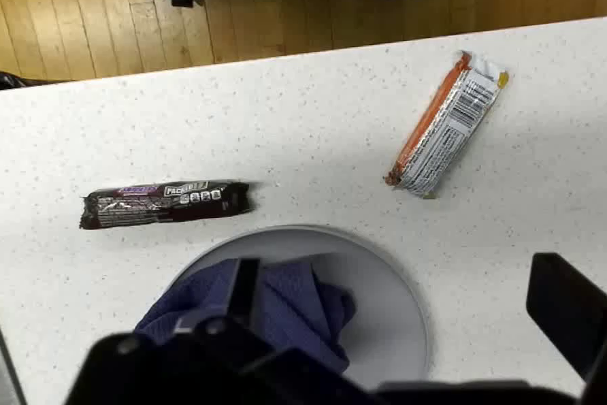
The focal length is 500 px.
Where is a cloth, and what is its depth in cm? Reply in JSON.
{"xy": [299, 314], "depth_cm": 39.0}
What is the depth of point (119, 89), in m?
0.398
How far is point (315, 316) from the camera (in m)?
0.393
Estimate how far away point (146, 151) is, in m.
0.415
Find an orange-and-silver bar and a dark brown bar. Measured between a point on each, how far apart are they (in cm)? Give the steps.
Orange-and-silver bar: at (448, 126), depth ≈ 39.3 cm
Dark brown bar: at (165, 203), depth ≈ 40.1 cm
Difference in the image plane ≈ 23.4 cm
Depth difference = 40.1 − 39.3 = 0.8 cm
Distance = √(difference in the image plane² + depth difference²) = √(23.4² + 0.8²) = 23.4 cm
